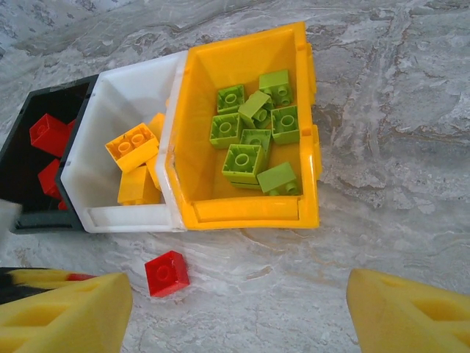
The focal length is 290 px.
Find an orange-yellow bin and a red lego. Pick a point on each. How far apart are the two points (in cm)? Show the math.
Orange-yellow bin: pixel (211, 204), depth ≈ 24.9 cm
Red lego: pixel (167, 273), depth ≈ 26.4 cm
Gap in the image plane ≈ 7.8 cm
Depth gap = 26.4 - 24.9 = 1.5 cm
Total distance = √(gap in the image plane² + depth gap²) = √(7.8² + 1.5²) = 7.9 cm
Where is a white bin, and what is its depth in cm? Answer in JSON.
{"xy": [129, 93], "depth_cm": 35.4}
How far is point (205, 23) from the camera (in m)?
0.446
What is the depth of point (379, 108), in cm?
28.3
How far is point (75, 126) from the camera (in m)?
0.311
